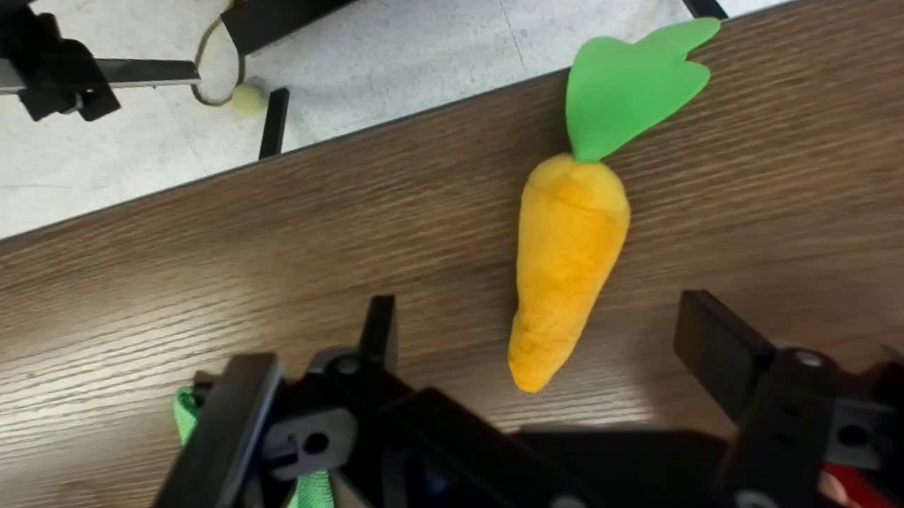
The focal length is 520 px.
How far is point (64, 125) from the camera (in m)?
1.01
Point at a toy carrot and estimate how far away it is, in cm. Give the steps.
Location: (635, 82)
Endpoints: (513, 326), (662, 28)
Apparent span = sqrt((662 - 513)^2 + (326 - 28)^2) = 333 px
Physical span ≈ 12.9 cm
Distance from the camera = focal length * physical span / apparent span = 520 * 12.9 / 333 = 20.1 cm
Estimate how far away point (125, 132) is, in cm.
101.0
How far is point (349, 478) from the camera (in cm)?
11.1
